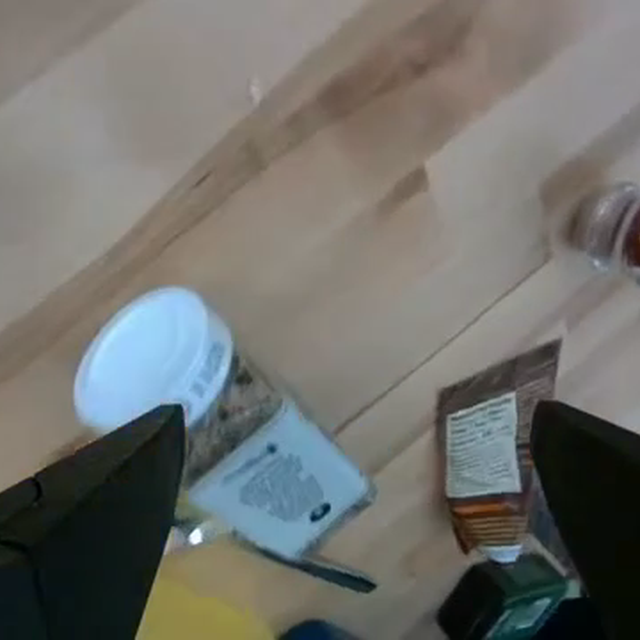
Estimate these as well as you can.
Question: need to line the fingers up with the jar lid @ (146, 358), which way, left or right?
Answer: left

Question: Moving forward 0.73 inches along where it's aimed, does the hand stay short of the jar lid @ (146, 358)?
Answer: yes

